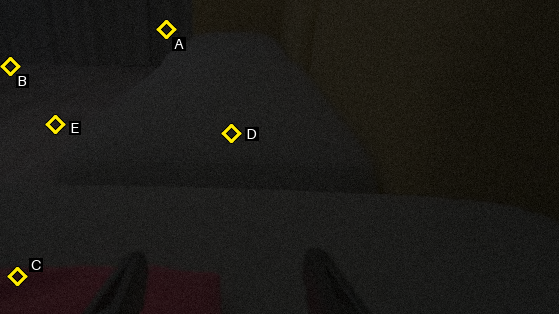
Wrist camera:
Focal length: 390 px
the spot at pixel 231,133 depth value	2 ft
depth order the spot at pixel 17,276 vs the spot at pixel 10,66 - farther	The spot at pixel 10,66
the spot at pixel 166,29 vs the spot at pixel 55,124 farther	The spot at pixel 166,29
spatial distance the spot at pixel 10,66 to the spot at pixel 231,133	12 ft
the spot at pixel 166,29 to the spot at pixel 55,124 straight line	7 ft
